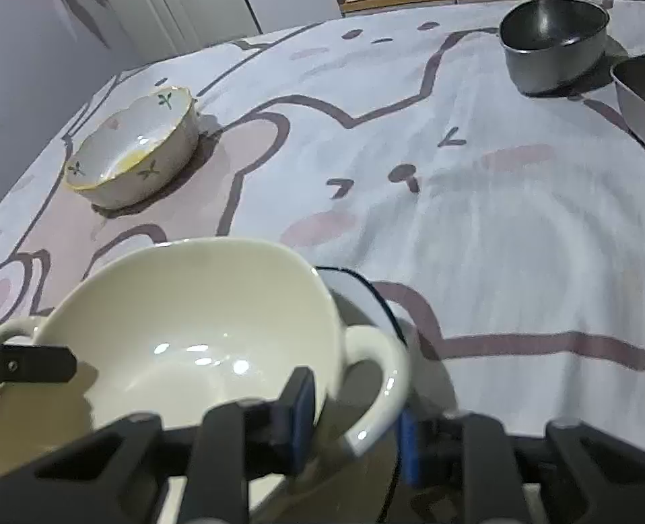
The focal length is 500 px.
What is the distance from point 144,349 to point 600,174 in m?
0.275

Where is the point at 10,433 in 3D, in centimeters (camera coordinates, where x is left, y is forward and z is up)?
(13.2, 17.1, -7.0)

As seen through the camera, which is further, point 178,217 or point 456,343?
point 178,217

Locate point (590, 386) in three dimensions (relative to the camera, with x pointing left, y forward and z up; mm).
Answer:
(-120, 196, -56)

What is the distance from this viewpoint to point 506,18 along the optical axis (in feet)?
1.136

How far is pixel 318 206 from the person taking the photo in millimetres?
339

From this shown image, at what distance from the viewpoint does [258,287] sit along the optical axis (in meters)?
0.197

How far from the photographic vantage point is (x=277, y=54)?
1.803 feet

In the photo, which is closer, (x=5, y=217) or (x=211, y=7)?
(x=5, y=217)

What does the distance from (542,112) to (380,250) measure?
0.164m

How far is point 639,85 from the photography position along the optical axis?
0.267 meters

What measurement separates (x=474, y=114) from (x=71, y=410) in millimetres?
324

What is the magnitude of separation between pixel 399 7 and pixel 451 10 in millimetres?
1674

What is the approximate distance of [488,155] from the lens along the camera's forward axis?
31.5 centimetres

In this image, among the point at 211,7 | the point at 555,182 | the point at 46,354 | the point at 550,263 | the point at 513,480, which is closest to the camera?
the point at 513,480

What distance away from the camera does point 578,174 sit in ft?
0.910

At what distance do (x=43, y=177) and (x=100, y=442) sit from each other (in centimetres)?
62.2

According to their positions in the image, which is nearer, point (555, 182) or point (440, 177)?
point (555, 182)

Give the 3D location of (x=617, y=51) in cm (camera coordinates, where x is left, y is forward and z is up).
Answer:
(-25.1, 35.0, 18.5)

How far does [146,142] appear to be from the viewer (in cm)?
49.3

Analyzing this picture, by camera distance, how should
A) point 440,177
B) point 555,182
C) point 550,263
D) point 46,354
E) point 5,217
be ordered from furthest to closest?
point 5,217 → point 440,177 → point 555,182 → point 550,263 → point 46,354

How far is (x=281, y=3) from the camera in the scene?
6.944ft

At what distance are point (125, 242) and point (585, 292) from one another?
1.139 feet
